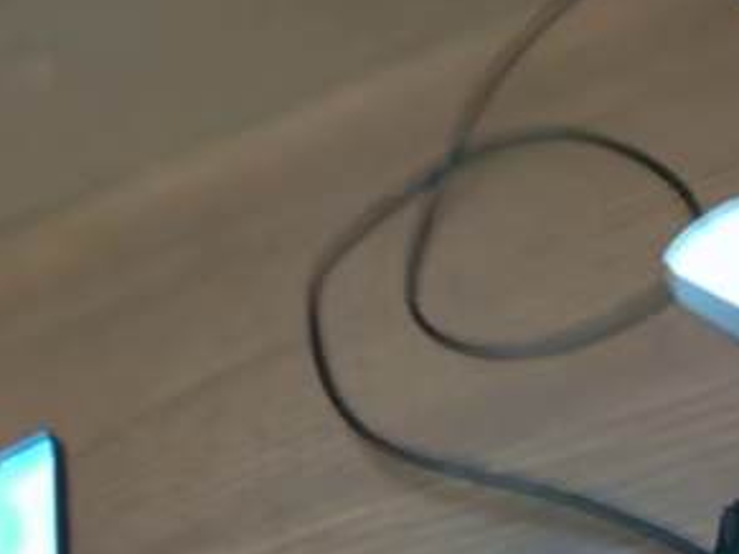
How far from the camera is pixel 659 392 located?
0.37m

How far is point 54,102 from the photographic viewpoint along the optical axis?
0.63 meters

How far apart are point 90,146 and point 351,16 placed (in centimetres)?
23.7

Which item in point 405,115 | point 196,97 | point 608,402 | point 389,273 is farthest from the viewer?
point 196,97

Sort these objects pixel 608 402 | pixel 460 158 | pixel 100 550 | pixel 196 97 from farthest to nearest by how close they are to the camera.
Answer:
pixel 196 97 → pixel 460 158 → pixel 100 550 → pixel 608 402

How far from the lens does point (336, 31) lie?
644 millimetres

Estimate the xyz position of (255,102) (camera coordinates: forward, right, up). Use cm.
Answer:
(66.6, -9.4, 14.3)

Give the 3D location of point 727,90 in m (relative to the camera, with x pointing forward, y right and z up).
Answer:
(0.506, 0.215, 0.113)

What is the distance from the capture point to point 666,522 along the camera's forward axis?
0.33 metres

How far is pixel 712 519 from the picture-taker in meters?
0.33

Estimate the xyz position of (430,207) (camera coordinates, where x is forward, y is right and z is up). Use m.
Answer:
(0.520, 0.037, 0.044)

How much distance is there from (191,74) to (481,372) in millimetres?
366

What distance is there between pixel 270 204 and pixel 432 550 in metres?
0.30

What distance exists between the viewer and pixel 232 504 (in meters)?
0.40

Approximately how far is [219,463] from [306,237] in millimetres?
171

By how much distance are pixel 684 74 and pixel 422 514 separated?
335 millimetres

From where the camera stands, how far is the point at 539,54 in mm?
603

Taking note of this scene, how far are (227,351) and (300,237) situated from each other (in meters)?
0.10

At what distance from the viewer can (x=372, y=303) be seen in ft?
1.55

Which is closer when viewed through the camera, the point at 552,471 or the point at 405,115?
the point at 552,471

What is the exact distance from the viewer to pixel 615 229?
45.2 centimetres

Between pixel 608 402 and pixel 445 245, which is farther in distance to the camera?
pixel 445 245

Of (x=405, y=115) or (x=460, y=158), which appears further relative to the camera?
(x=405, y=115)
